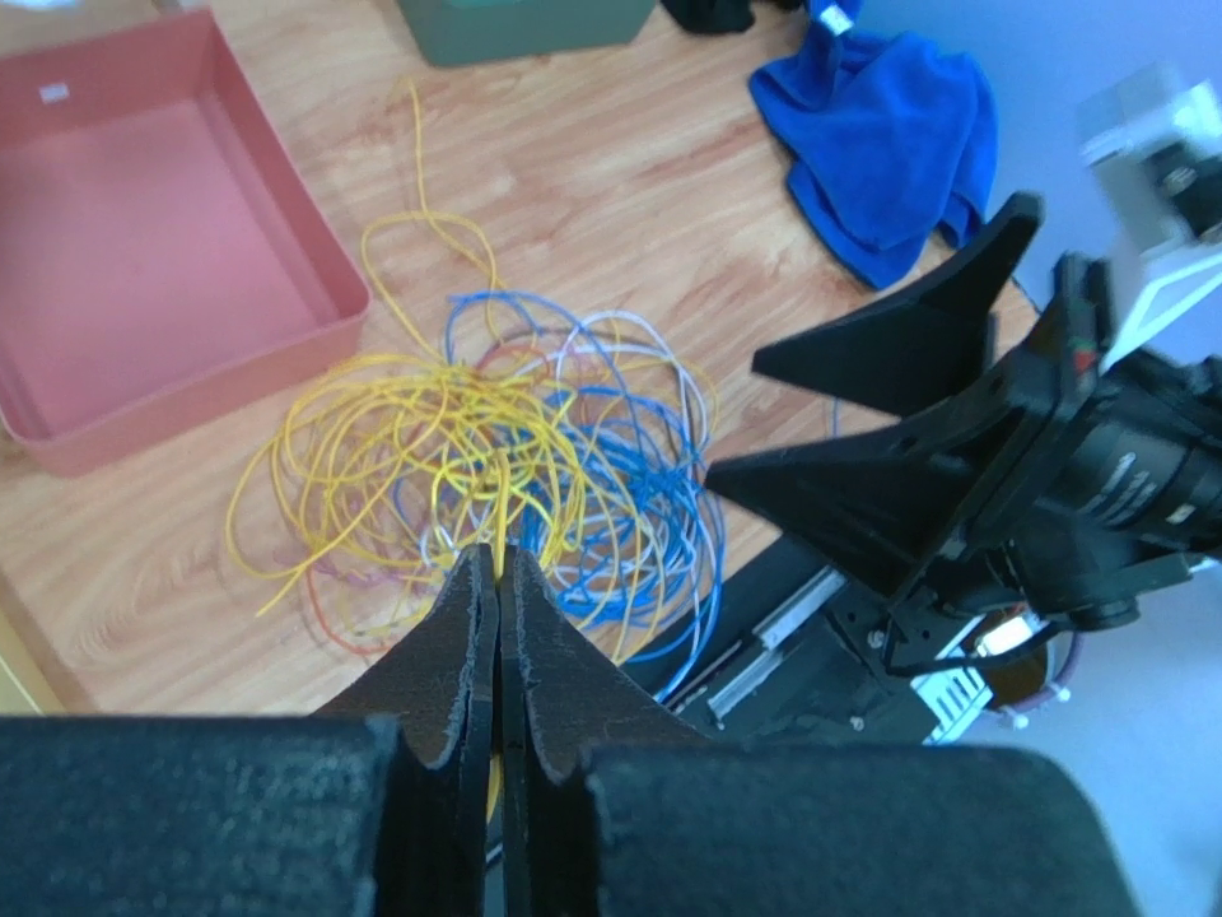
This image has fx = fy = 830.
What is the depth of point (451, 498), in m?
0.473
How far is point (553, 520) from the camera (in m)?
0.484
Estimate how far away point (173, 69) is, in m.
0.471
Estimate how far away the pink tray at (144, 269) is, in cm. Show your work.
Physical span ≈ 20.8 cm
Edges: (42, 51), (214, 415)
Span in the image = √((214 - 42)² + (415 - 51)²) = 403 px
Depth = focal length × physical span / span in the image = 830 × 20.8 / 403 = 42.8 cm
